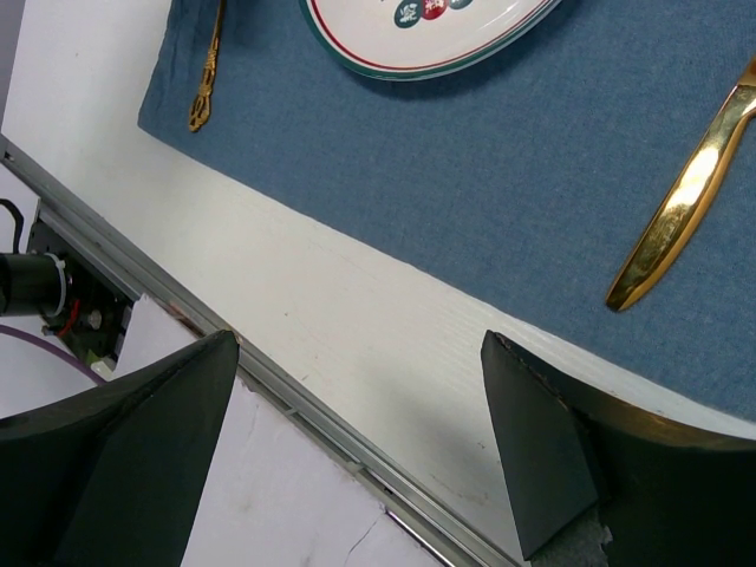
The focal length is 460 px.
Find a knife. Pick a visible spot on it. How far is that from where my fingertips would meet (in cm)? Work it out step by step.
Where the fingertips would meet: at (358, 342), depth ≈ 14.9 cm
Knife: at (685, 201), depth ≈ 19.8 cm
Ahead = object depth - fingertip depth = 19.8 - 14.9 = 4.9 cm
Right of the fingertips ≈ 13.9 cm
Down from the fingertips ≈ -5.5 cm
Straight-line distance = sqrt(ahead^2 + right^2 + down^2) = sqrt(4.9^2 + 13.9^2 + (-5.5)^2) = 15.7 cm
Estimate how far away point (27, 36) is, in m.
0.553
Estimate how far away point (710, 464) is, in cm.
4.9
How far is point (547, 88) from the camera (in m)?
0.230
